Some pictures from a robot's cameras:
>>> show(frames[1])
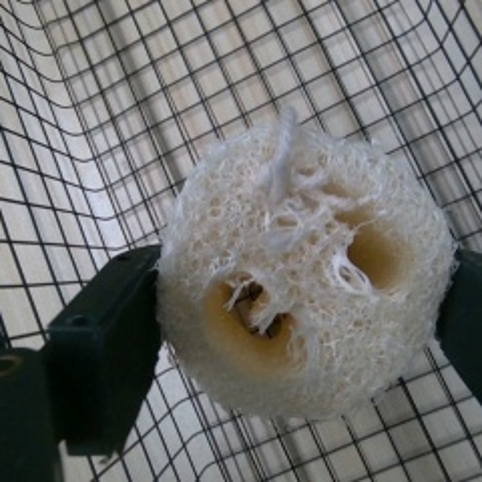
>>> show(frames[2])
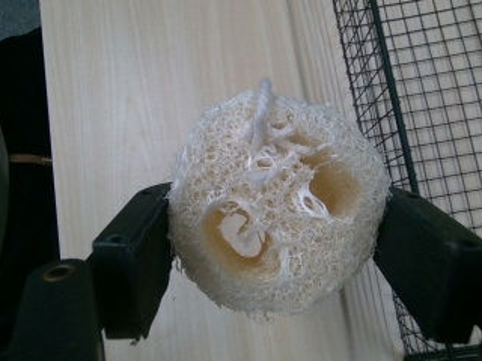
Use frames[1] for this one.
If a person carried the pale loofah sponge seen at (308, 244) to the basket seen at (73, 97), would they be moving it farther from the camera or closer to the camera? Farther
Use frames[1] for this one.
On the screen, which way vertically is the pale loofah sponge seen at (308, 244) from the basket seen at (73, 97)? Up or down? Down
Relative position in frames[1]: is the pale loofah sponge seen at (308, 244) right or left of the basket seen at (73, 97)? Right
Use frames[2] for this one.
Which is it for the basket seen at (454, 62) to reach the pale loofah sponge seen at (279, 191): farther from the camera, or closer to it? Closer
